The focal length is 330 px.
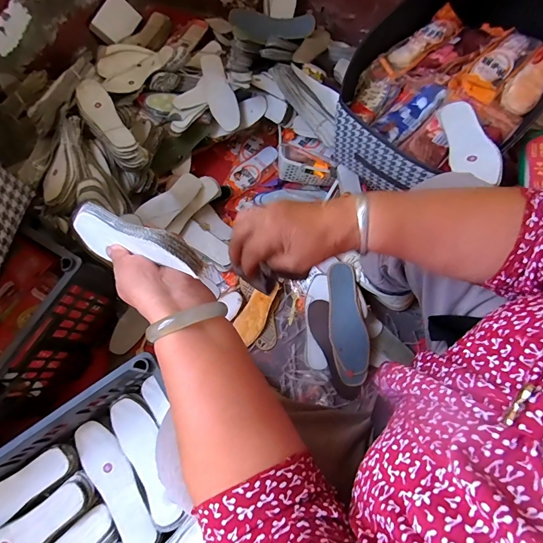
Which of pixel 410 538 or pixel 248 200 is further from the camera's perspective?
pixel 248 200

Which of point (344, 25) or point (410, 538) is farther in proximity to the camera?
point (344, 25)

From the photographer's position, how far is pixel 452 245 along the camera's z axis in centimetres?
31.0

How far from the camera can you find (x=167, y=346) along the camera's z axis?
282 mm

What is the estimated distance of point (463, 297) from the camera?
0.410 m

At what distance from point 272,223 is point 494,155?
0.468 m

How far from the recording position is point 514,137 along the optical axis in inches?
22.14

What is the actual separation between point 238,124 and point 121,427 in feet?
2.410

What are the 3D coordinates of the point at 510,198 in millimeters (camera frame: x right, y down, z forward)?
(221, -67, 307)

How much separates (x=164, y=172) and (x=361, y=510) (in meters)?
0.875

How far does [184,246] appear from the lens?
264 millimetres

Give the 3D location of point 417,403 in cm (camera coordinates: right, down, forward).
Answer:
(12.4, 11.2, 28.1)

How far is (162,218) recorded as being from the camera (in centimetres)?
79.3

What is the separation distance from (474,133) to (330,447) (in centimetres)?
56.8

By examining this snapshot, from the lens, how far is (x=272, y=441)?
0.854 ft

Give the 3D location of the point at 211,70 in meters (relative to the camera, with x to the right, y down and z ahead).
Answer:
(-0.160, -0.534, 0.885)

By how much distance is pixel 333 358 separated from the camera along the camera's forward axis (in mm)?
777

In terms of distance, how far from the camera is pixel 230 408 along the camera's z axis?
26.2 centimetres

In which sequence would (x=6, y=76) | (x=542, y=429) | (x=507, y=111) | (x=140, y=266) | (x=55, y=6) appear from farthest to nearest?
(x=55, y=6) → (x=6, y=76) → (x=507, y=111) → (x=140, y=266) → (x=542, y=429)

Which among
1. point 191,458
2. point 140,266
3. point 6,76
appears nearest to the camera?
point 191,458

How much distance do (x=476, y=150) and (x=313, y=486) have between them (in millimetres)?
573

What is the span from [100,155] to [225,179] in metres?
0.317

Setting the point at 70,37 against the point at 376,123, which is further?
the point at 70,37
